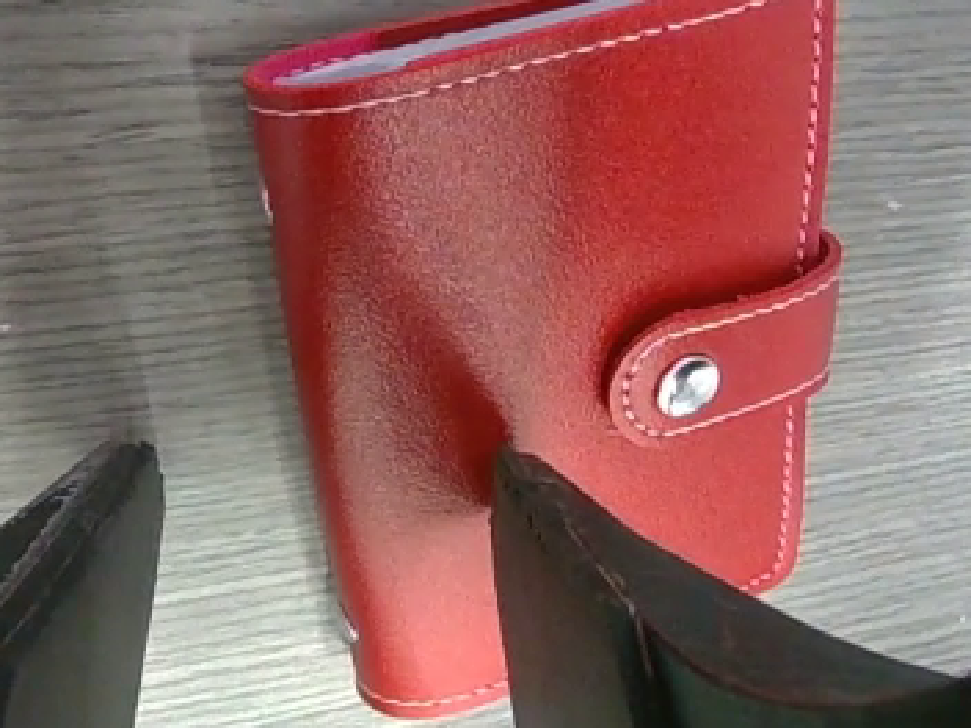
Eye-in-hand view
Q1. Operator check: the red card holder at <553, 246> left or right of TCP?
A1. Right.

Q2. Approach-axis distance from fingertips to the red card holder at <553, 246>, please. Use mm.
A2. Approx. 14 mm.

